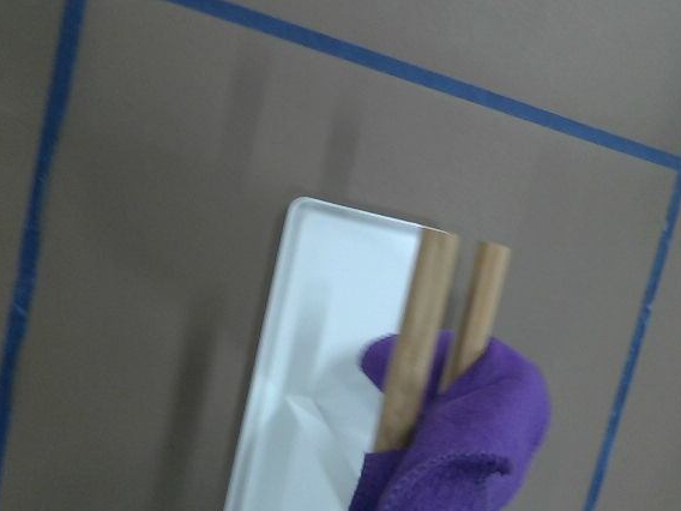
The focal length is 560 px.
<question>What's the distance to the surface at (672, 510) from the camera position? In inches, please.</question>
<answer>It's about 17.5 inches away.</answer>
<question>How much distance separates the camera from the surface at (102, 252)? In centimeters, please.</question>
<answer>Somewhere near 30.9 centimeters.</answer>
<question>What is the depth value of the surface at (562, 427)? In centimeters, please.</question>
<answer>It's 40.6 centimeters away.</answer>
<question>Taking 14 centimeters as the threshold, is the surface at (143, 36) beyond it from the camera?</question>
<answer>yes</answer>
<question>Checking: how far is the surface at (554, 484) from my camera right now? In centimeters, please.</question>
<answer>Approximately 41.2 centimeters.</answer>
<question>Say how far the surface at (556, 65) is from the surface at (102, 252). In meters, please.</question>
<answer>That's roughly 0.304 meters.</answer>
